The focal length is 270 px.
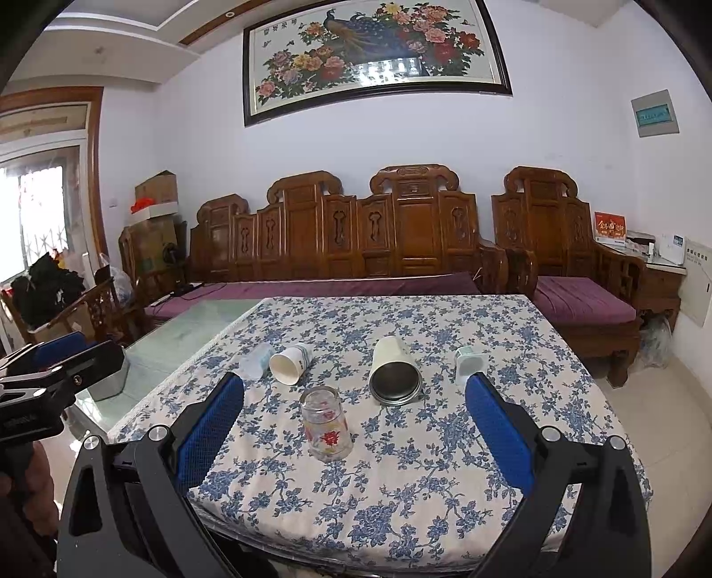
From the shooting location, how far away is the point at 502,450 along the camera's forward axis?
0.074m

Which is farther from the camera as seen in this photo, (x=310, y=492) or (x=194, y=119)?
(x=194, y=119)

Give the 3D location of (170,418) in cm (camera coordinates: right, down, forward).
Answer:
(-37.4, 24.0, 42.6)

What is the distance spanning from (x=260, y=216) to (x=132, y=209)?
1200mm

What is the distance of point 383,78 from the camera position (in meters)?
1.275

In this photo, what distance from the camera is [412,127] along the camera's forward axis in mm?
1365

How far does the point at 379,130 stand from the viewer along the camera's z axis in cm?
141.7

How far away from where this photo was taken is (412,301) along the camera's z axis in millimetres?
885

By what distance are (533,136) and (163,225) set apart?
270.5cm

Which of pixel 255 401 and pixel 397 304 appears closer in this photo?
pixel 255 401

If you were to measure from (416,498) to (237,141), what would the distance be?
2.177 meters

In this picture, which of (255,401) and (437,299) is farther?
(437,299)

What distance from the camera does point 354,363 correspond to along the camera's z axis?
1.936 ft

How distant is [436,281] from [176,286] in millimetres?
1805

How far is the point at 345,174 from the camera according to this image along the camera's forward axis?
1564 mm

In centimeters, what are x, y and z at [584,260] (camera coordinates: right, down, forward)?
(138.1, -23.8, 119.8)

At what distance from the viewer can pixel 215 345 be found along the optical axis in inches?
28.23

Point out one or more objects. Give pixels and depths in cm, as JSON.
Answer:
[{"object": "small pale green cup", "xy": [468, 365], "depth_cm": 47.0}, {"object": "frosted plastic cup", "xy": [256, 361], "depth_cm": 55.0}, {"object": "white paper cup", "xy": [289, 363], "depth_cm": 52.0}]
